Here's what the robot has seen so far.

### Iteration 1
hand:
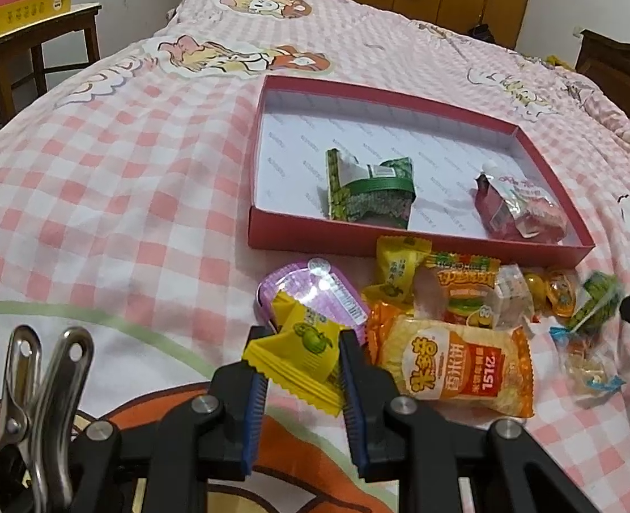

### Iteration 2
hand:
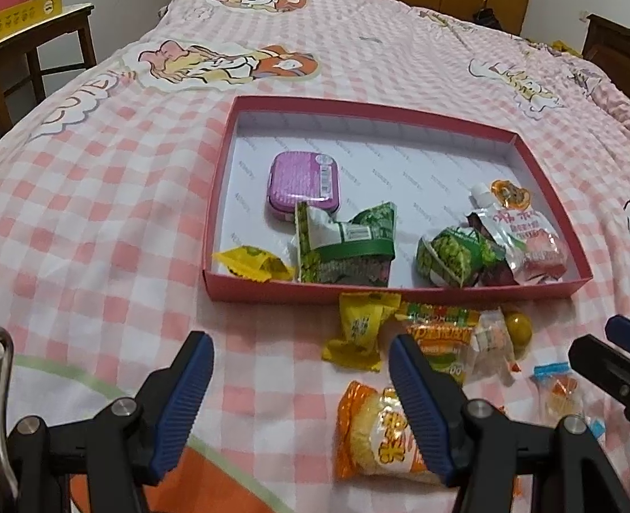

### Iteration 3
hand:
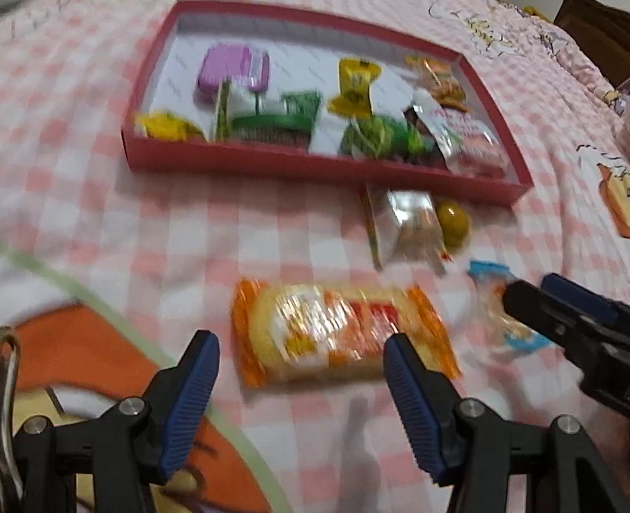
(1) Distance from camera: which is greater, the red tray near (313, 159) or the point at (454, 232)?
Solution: The point at (454, 232)
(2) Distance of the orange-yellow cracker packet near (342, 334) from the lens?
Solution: About 14.1 centimetres
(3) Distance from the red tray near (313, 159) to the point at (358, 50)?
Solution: About 18.3 centimetres
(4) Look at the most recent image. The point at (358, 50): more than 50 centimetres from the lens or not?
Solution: No
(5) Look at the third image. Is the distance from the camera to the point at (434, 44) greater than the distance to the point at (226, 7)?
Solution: Yes
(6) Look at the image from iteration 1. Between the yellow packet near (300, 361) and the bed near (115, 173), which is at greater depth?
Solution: The bed
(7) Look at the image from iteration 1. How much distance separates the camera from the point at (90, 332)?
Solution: About 15.0 centimetres
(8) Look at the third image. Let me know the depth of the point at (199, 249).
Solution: About 16.6 centimetres
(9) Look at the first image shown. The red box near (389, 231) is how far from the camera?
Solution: About 18.5 centimetres
